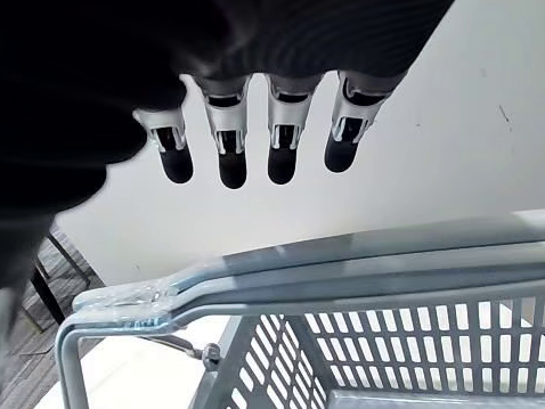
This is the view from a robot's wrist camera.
1. farther from camera: the surface at x=542, y=78 than the surface at x=179, y=177? Yes or no?
yes
2. Tell me which of the surface at x=493, y=105 and the surface at x=228, y=370 is more distant from the lens.
The surface at x=493, y=105.
3. Estimate depth: the surface at x=458, y=80. Roughly is fine.
It's about 47 centimeters away.
4. Let me know the depth of the surface at x=495, y=365. Roughly is fine.
It's roughly 35 centimeters from the lens.
5. How far would I have to move to get from the surface at x=240, y=391 to the surface at x=458, y=80 in a straight line? Roughly is fine.
Roughly 45 centimeters in a straight line.
6. What's the camera depth reading for the surface at x=240, y=391? Roughly is fine.
About 26 centimeters.
7. Q: distance between the surface at x=179, y=177 and the surface at x=493, y=105? Roughly is fine.
Estimated: 46 centimeters.
